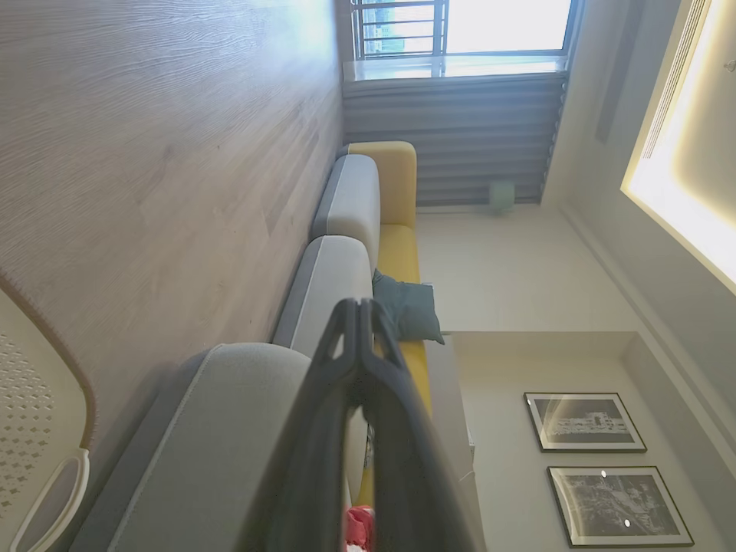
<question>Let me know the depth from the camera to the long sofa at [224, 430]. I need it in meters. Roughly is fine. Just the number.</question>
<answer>0.61</answer>
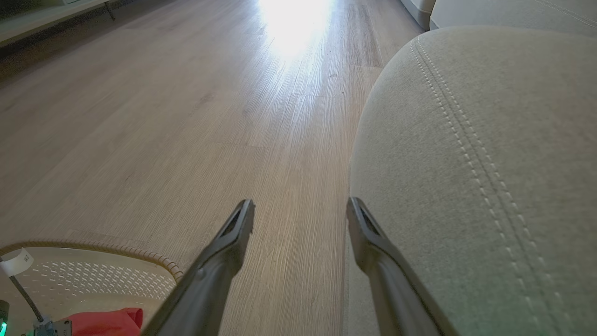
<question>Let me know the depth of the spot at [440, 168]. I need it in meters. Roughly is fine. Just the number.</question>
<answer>0.14</answer>
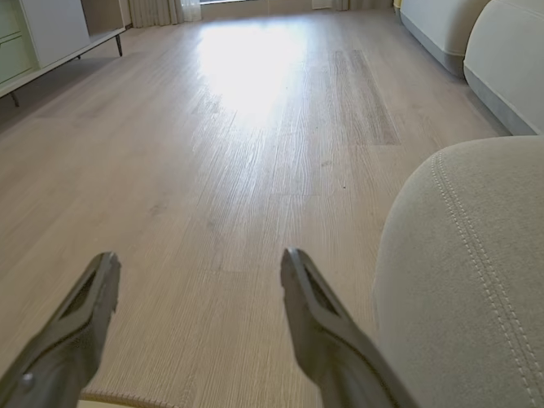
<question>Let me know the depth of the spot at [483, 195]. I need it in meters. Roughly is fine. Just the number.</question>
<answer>0.39</answer>
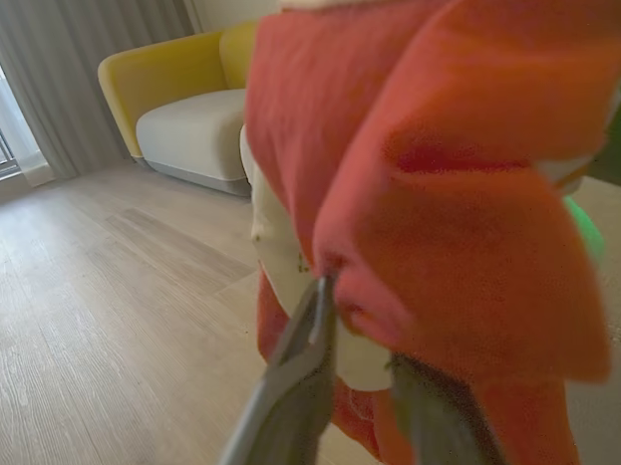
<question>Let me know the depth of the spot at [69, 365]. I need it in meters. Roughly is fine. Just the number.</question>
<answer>1.24</answer>
